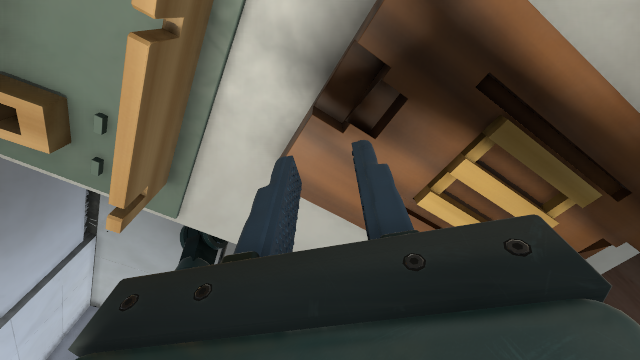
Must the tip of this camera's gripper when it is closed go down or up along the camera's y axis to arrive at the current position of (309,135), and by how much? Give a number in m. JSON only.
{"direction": "up", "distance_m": 0.029}

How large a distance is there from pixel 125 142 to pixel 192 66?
0.083 metres

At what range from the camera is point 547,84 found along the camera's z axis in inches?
7.84

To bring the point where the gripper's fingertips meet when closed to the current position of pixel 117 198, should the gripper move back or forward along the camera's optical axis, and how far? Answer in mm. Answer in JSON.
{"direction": "forward", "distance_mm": 57}

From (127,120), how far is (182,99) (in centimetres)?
6.6

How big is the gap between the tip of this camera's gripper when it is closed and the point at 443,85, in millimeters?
121

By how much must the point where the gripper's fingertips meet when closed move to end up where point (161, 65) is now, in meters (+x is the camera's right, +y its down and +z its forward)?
(-0.106, -0.065, 0.019)

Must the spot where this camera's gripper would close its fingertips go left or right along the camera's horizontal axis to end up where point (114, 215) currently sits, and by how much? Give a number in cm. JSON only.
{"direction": "left", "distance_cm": 17.7}

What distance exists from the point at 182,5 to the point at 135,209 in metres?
0.177

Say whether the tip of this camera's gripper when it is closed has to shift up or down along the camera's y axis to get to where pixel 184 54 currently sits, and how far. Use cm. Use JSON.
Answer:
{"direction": "up", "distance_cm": 8.4}

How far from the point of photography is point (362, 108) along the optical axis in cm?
23.5

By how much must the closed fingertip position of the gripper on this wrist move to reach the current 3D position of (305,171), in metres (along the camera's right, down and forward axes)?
(-0.017, 0.002, 0.095)

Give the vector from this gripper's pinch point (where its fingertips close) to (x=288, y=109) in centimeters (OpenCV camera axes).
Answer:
(-3.4, -5.9, 10.4)

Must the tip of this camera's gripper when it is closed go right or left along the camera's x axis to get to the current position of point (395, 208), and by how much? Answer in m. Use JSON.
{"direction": "right", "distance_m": 0.023}

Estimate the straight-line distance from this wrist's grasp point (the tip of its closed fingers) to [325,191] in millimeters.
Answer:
108

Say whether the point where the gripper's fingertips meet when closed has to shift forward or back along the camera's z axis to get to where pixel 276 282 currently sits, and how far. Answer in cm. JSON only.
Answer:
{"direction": "back", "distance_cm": 9.1}

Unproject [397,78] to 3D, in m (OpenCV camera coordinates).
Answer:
(0.059, -0.077, 0.200)

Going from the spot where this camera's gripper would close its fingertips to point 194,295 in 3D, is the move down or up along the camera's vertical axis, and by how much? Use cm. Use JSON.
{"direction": "down", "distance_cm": 3.8}

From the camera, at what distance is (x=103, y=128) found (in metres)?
0.258

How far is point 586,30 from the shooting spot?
0.214 m
